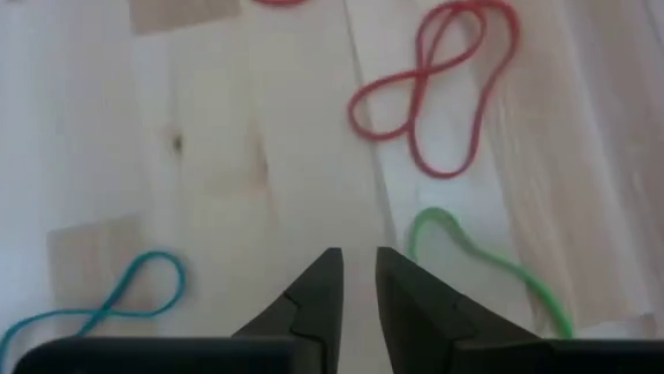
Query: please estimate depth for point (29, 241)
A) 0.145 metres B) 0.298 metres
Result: A)
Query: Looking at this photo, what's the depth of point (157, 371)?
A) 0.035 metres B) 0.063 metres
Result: A)
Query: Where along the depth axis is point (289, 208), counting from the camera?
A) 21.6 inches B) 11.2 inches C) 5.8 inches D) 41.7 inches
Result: C)
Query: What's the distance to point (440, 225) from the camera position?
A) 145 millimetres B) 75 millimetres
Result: A)
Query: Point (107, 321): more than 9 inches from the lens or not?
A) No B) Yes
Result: A)
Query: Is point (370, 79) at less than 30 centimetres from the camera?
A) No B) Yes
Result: B)
